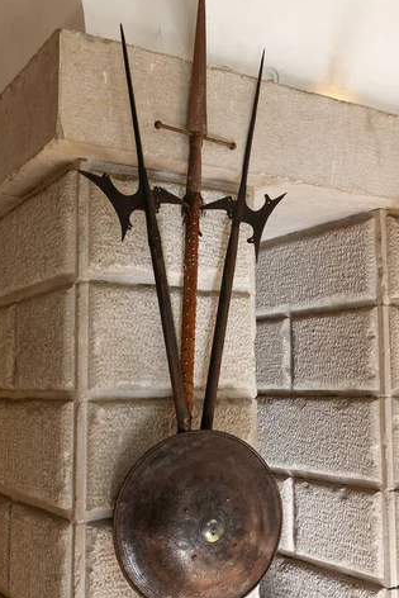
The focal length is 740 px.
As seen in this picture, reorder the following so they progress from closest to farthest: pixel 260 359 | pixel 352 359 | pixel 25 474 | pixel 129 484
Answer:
pixel 129 484
pixel 25 474
pixel 352 359
pixel 260 359

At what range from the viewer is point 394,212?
1969 millimetres

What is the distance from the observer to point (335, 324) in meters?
2.02

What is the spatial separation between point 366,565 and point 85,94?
1.30 meters

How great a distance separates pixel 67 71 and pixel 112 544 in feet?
3.00

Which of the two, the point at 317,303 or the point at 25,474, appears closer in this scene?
the point at 25,474

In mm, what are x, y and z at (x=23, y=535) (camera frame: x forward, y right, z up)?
(1617, -388, -520)

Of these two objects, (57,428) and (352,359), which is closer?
(57,428)

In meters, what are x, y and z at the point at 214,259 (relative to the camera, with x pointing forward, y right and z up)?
(1.62, 0.03, 0.09)

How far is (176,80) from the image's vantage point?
1.55 meters

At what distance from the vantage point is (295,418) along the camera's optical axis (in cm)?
214

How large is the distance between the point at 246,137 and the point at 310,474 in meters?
0.99

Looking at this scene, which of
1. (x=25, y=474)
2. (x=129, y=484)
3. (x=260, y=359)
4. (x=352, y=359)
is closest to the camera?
(x=129, y=484)

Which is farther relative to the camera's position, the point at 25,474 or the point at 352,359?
the point at 352,359

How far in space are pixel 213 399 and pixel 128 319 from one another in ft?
0.77

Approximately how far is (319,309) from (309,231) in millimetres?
234

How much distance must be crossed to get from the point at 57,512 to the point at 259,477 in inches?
16.1

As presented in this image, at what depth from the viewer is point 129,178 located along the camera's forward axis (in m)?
1.55

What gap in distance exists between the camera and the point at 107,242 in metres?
1.50

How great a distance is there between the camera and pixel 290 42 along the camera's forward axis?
180 cm

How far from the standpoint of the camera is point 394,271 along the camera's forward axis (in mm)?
1925

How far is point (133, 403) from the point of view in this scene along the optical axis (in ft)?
4.88

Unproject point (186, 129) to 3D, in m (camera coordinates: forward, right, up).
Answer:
(1.52, -0.03, 0.35)
